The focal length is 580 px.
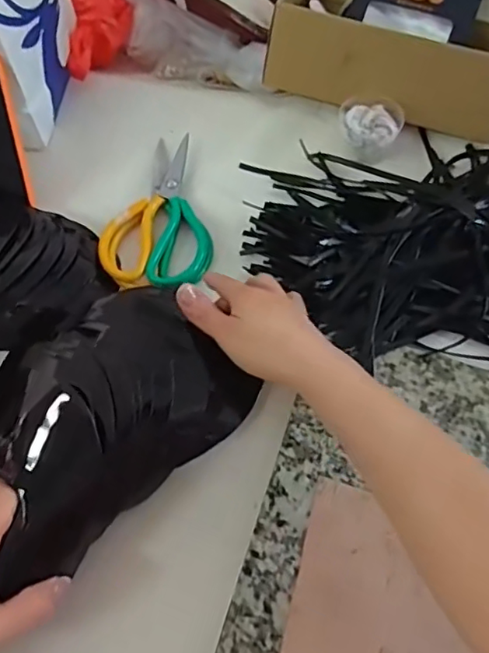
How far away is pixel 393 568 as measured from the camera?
415mm

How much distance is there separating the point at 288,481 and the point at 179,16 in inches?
23.16

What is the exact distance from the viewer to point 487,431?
18.05 inches

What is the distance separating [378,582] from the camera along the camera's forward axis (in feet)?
1.350

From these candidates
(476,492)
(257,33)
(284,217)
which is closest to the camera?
(476,492)

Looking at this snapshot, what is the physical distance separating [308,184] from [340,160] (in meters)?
0.043

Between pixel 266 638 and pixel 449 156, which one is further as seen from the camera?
pixel 449 156

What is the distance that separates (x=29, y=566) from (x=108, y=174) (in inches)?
15.77

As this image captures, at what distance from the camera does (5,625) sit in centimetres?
36.5

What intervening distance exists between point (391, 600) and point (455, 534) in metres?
0.117

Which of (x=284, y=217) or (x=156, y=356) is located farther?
(x=284, y=217)

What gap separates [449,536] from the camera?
32.2 cm

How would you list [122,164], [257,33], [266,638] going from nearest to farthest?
1. [266,638]
2. [122,164]
3. [257,33]

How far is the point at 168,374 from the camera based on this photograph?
0.424 m

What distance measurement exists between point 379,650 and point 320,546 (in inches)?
2.83

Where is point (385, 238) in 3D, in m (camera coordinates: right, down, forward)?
(0.123, -0.077, 0.508)

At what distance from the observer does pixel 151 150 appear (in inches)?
24.87

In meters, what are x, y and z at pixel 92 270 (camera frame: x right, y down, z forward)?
(-0.146, -0.054, 0.549)

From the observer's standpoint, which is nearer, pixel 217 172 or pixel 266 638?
pixel 266 638

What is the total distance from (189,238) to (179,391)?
0.212 meters

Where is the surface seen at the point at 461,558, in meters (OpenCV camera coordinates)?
(0.115, 0.123, 0.317)

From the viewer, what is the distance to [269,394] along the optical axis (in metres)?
0.488

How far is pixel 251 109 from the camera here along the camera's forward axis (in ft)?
2.201
